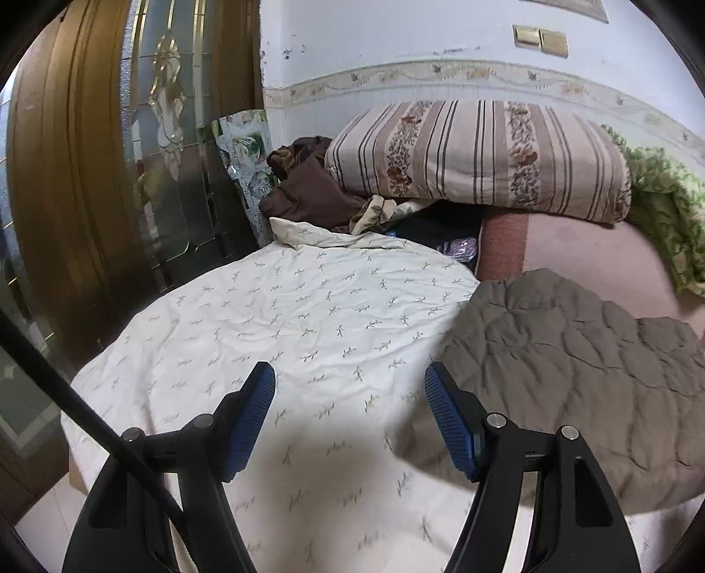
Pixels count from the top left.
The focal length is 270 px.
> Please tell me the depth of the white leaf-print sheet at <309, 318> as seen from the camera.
448 mm
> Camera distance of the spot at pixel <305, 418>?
278 mm
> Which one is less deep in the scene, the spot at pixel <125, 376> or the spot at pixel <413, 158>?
the spot at pixel <125, 376>
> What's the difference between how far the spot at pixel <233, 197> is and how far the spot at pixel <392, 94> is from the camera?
201 mm
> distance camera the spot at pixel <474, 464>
60 mm
